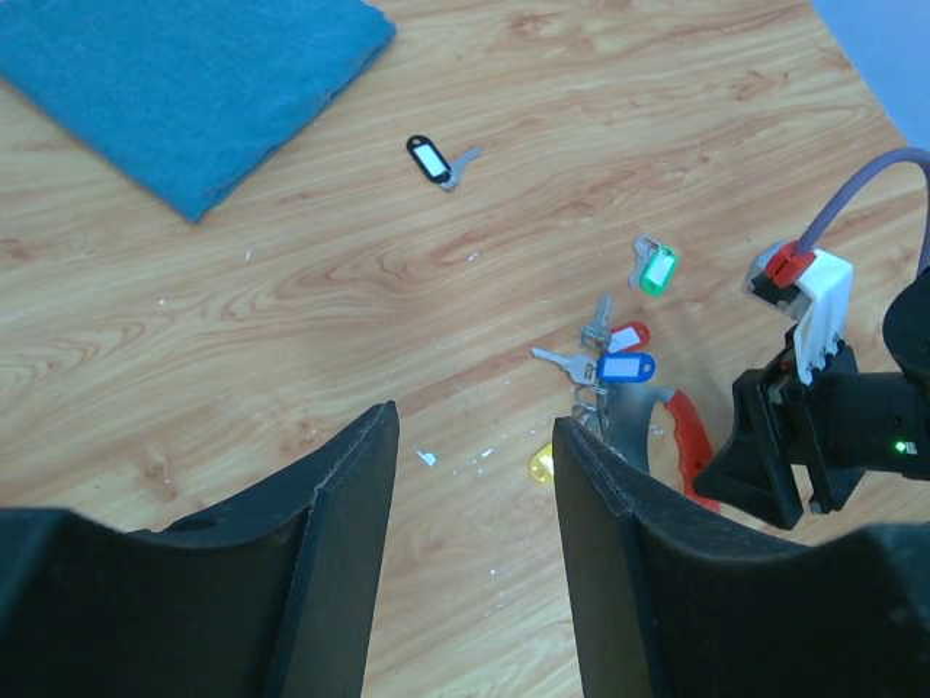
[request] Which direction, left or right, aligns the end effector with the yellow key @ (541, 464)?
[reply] right
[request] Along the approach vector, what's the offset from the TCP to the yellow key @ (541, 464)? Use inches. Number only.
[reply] 4.7
